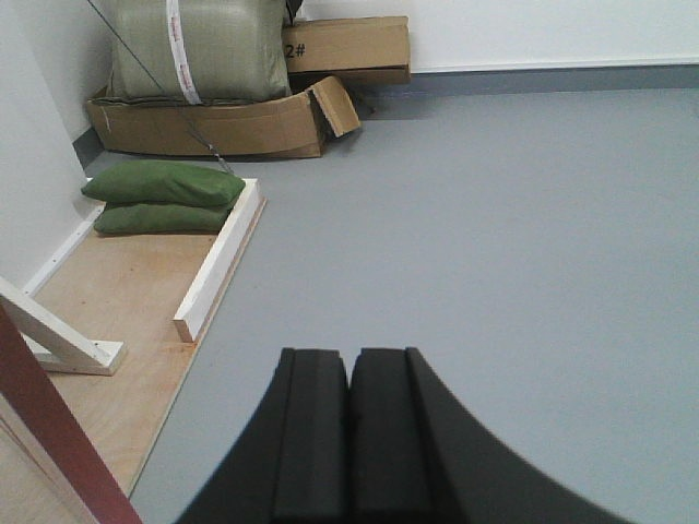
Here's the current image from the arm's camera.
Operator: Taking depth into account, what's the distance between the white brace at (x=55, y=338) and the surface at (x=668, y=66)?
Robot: My estimate is 2.42 m.
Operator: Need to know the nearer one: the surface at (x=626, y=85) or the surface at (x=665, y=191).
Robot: The closer one is the surface at (x=665, y=191).
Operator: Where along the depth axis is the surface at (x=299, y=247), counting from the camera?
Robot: The depth is 1.67 m.
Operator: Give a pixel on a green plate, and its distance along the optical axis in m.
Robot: I don't see any green plate in this image.
